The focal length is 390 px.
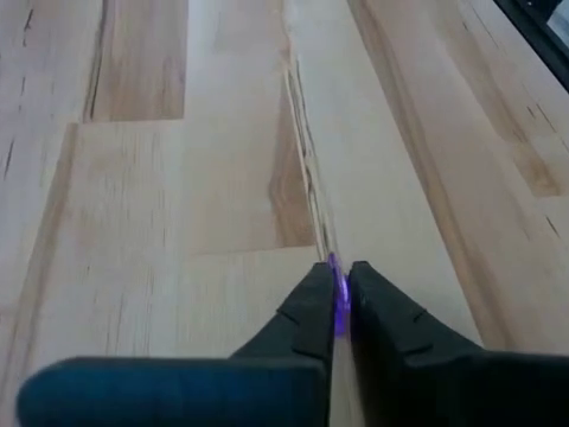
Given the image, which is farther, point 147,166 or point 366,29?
point 366,29

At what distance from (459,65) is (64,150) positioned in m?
0.167

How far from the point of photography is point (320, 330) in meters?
0.067

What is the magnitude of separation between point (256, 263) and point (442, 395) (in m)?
0.076

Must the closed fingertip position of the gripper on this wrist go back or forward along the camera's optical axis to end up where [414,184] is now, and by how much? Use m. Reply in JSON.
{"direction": "forward", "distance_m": 0.026}

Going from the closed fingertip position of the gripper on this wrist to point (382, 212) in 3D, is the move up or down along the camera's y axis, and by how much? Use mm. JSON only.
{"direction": "up", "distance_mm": 20}

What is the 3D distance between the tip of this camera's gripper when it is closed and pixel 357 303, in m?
0.026

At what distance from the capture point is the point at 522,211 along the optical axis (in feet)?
0.426

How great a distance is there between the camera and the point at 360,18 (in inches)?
7.43

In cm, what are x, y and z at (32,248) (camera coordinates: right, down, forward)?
(-7.4, 1.0, 11.6)

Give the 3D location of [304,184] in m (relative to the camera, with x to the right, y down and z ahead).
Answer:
(0.007, -0.010, 0.132)

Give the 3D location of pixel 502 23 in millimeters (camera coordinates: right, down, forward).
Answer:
(114, -100, 194)

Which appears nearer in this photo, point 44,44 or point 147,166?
point 147,166

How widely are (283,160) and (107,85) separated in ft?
0.255

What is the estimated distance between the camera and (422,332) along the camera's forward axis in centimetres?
6.6

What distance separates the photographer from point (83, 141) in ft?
0.454

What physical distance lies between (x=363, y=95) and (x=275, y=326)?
0.118 metres

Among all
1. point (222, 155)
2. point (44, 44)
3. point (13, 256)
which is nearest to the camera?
point (13, 256)

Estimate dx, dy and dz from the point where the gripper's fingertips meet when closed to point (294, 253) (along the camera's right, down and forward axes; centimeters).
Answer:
(-1.3, -0.8, 0.9)

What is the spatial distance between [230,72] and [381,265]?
101 mm

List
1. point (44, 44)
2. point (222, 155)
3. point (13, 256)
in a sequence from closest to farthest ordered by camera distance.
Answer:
point (13, 256), point (222, 155), point (44, 44)

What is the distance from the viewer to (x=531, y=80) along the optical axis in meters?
0.170

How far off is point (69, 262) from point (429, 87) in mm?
152

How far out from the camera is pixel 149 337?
10.3 cm

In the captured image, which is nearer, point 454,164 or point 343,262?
point 343,262

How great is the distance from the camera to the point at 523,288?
0.114m

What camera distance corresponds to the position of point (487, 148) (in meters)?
0.145
